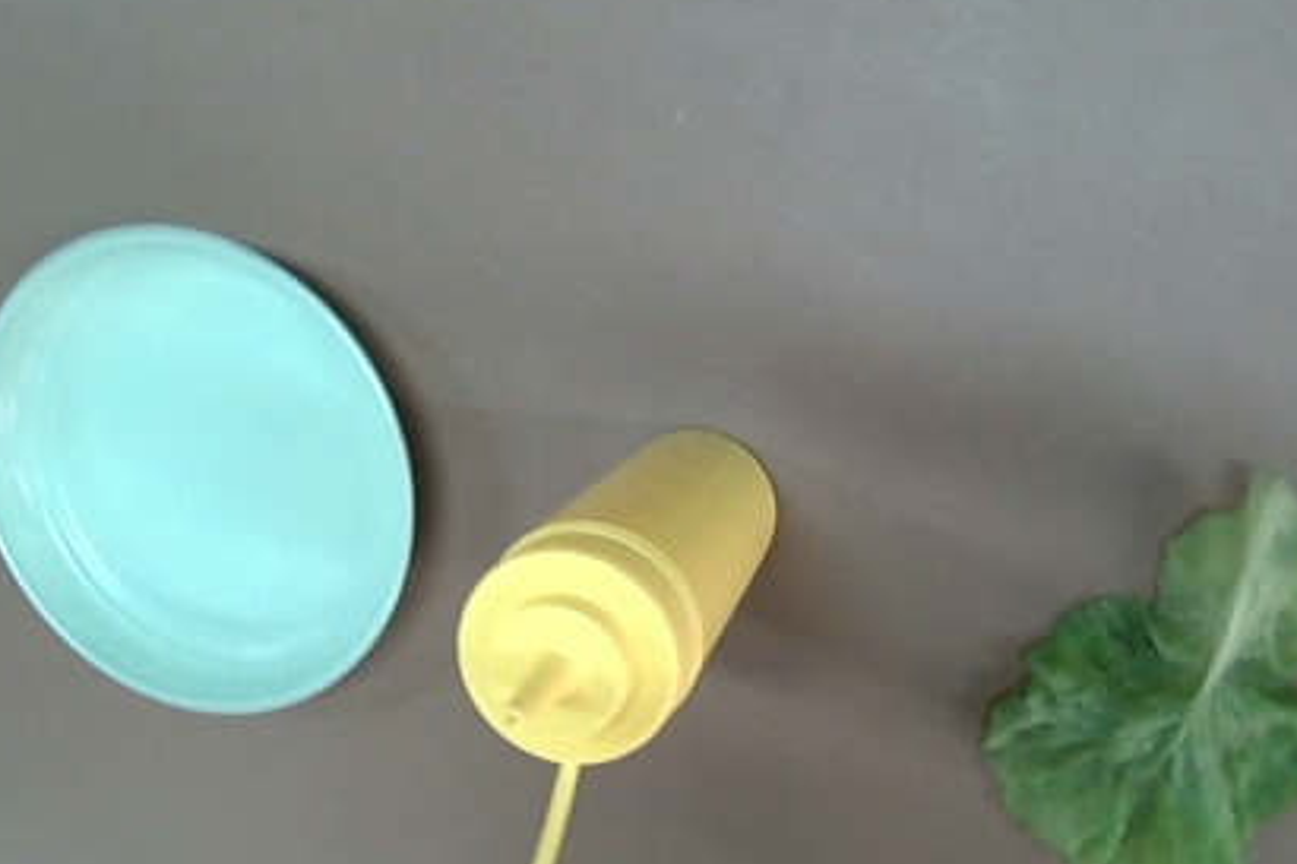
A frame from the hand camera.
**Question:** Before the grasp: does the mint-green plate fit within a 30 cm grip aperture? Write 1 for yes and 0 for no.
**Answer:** 1

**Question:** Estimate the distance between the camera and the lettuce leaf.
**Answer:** 44.5 cm.

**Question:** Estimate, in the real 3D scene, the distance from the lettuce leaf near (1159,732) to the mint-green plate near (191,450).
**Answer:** 40.0 cm.

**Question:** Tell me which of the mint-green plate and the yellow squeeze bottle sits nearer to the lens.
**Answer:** The yellow squeeze bottle.

